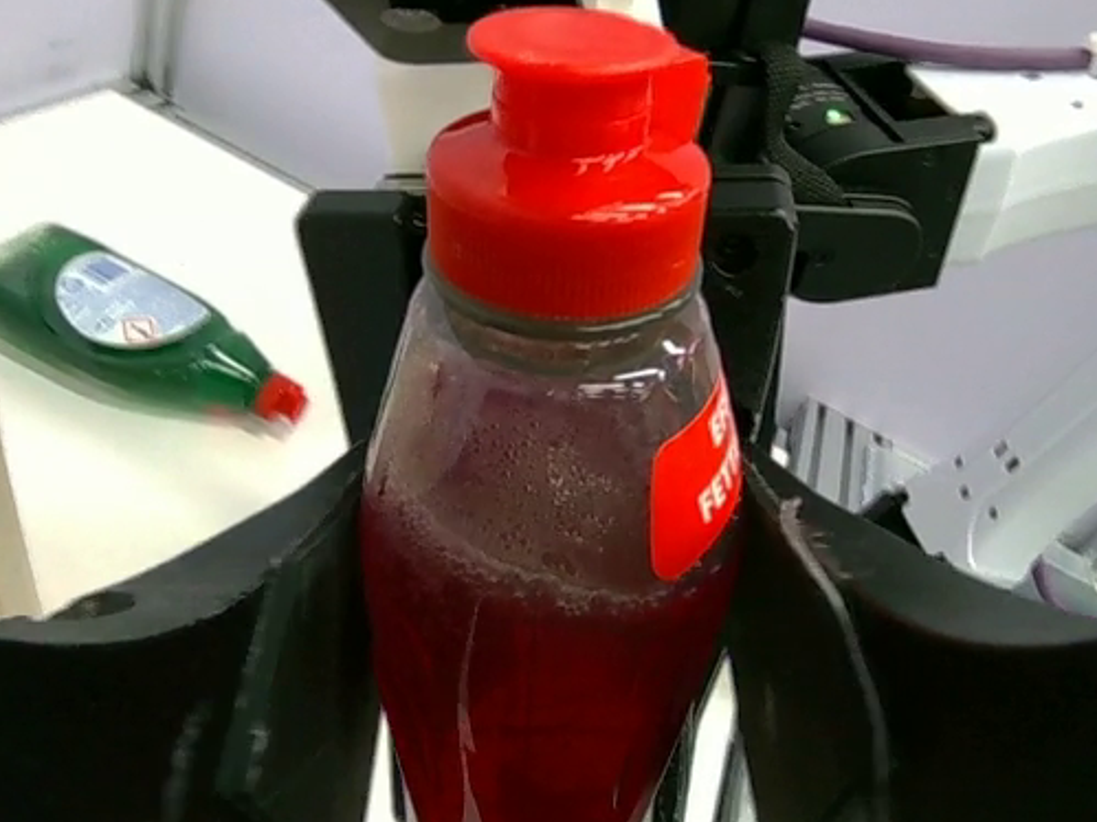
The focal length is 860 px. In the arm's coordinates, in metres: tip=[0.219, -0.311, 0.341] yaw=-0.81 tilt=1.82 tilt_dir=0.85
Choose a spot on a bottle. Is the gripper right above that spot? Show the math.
Bottle: at (550, 497)
Spot straight below the gripper: below the picture
Gap right in the picture ≈ -0.010 m
Gap up in the picture ≈ -0.043 m (as if seen from straight overhead; perspective puts the point's pixel above the landing spot)
Picture right, in the arm's axes = (cos(yaw), sin(yaw)) = (cos(-0.81), sin(-0.81)) = (0.689, -0.724)
Picture up, in the arm's axes = (-sin(yaw), cos(yaw)) = (0.724, 0.689)
Move = gap right · picture right + gap up · picture up = -0.010 · (0.689, -0.724) + (-0.043) · (0.724, 0.689) = (-0.038, -0.022) m
Target = tip + move = (0.219, -0.311) + (-0.038, -0.022) = (0.181, -0.333) m
Length of the move = √((-0.038)² + (-0.022)²) = 0.044 m
Lined up (within 0.02 m)? 0.044 ≥ 0.02, so no
